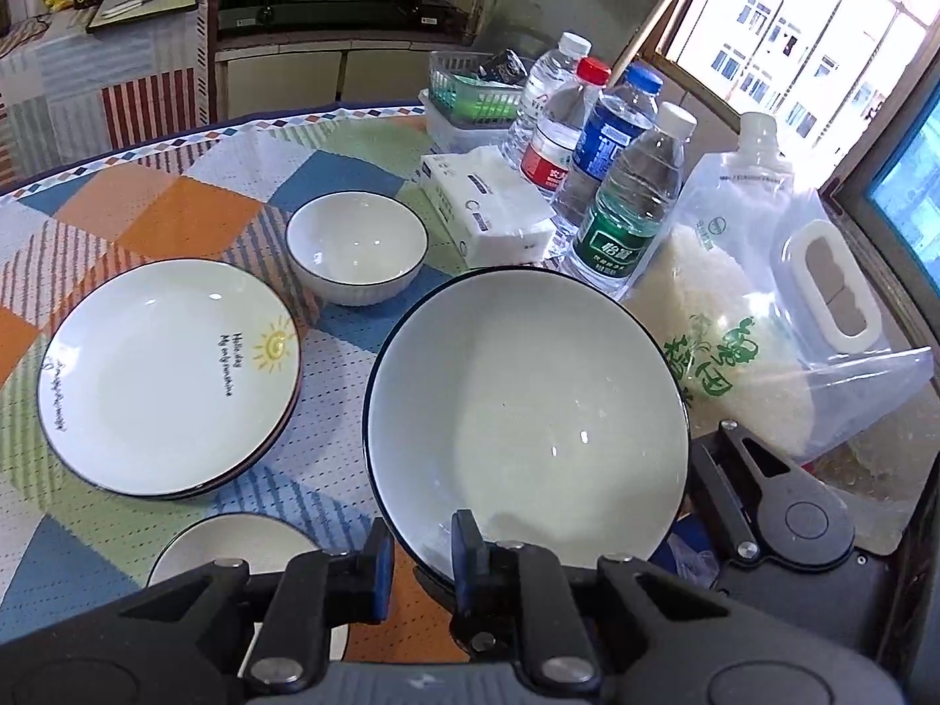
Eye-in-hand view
Judging by the photo, is the white plate @ [171, 376] more to the left or more to the right than the white tissue pack @ [499, 220]?
left

In relation to the green basket @ [470, 106], is the white plate @ [171, 376] right or left in the image?
left

With respect to the white plate @ [171, 376], where is the green basket @ [470, 106] in depth from the camera: farther or closer?
farther

Imagine someone sliding the bowl @ [359, 247] over to the white plate @ [171, 376]. Right or left, in the image?
left

I need the image direction: is the bowl @ [359, 247] up or down from the green basket @ [470, 106] in this shot?
down

If the fingers spread to 6 centimetres, is the bowl @ [359, 247] narrow enough for them?
no

Against the bowl @ [359, 247], is the white plate @ [171, 376] down or up in the picture?
down

